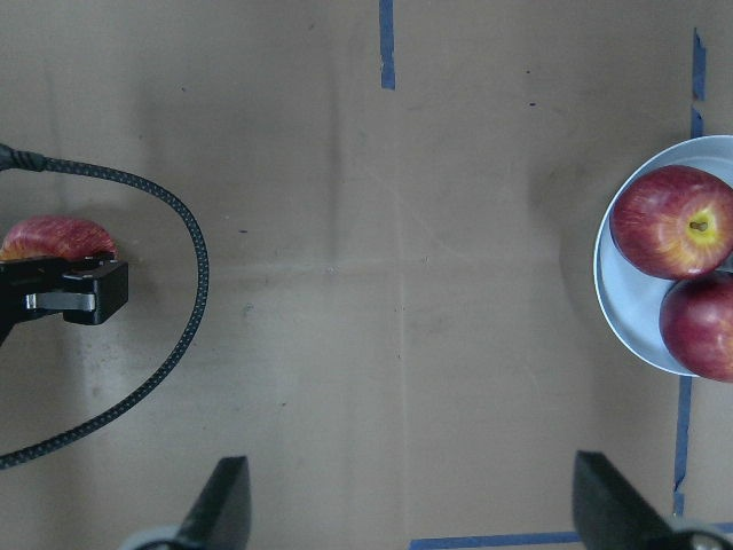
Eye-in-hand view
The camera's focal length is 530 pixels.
### Would it be wrong to say the apple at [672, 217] is in the right half of the picture?
No

### Is it true that the apple is anywhere but the left half of the image?
Yes

### If the wrist turned the camera away from the plate at [630, 295], would it be turning left or right?
Left

